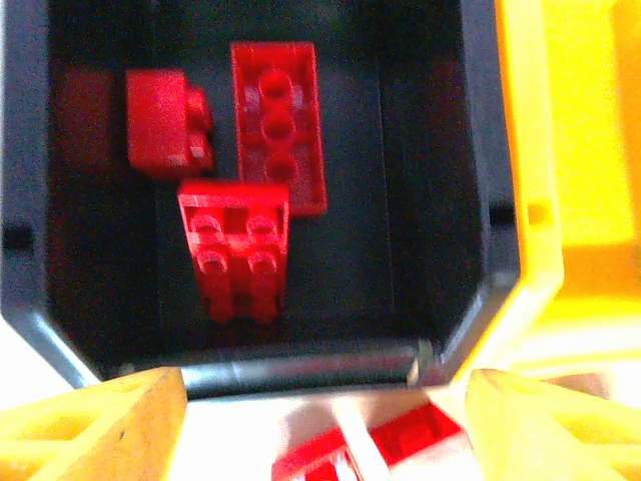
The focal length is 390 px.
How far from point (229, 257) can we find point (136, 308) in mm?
39

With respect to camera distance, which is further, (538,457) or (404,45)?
(404,45)

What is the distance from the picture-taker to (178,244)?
6.37 inches

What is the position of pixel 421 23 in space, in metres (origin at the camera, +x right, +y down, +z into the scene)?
(0.033, -0.071, 0.127)

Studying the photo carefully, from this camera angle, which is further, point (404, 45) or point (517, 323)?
point (404, 45)

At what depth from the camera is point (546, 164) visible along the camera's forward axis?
100mm

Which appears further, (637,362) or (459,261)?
(637,362)

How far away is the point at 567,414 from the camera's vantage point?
6.9 cm

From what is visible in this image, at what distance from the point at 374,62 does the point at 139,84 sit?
0.100 m

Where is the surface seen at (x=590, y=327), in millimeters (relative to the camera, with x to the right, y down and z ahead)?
(94, 30, 136)

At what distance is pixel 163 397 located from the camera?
83 mm

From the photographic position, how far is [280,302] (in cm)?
15.2

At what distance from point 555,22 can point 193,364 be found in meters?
0.221

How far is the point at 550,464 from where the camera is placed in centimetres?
6.1

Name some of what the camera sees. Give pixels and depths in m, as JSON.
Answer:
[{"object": "black bin", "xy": [422, 199], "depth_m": 0.134}]

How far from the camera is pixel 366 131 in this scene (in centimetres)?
17.5

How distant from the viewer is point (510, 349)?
12.5 cm

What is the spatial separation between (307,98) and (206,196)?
0.064 metres
